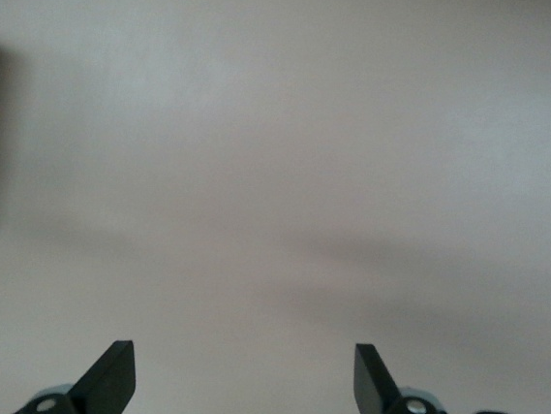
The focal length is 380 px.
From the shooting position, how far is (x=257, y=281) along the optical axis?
0.521 metres

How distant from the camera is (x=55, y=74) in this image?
1.576 feet

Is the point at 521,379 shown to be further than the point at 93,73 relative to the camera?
Yes

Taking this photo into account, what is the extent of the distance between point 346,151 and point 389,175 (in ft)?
0.214

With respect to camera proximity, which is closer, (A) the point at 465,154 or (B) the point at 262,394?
(A) the point at 465,154

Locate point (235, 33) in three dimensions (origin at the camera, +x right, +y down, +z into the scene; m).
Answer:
(-0.049, -0.215, 0.468)

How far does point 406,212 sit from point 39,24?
20.81 inches

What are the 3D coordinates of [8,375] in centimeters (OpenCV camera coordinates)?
(-40.5, 25.6, 55.5)

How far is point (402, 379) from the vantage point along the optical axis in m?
0.541

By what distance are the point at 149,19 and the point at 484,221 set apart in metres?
0.506

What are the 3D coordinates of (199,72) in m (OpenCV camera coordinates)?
(-0.095, -0.170, 0.476)

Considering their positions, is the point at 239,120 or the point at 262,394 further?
the point at 262,394

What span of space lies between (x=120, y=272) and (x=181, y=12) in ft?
1.161

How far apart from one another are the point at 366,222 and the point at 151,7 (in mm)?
386

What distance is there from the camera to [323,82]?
47.5 cm

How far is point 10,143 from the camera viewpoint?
0.496 metres

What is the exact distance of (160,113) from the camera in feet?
1.595

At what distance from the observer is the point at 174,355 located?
543 millimetres

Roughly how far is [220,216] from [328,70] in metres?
0.235

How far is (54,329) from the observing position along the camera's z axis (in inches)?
21.28

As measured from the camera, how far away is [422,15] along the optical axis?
0.460 metres
